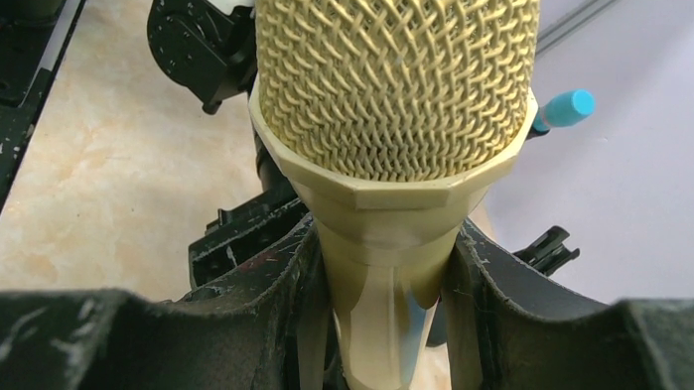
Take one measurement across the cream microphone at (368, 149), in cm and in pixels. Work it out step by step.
Real size ≈ 4.6 cm
Edges: (266, 146), (517, 154)
Size in the image = √((517 - 266)² + (154 - 146)²) = 251 px
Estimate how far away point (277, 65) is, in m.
0.07
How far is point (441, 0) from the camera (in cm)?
6.4
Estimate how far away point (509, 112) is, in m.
0.08
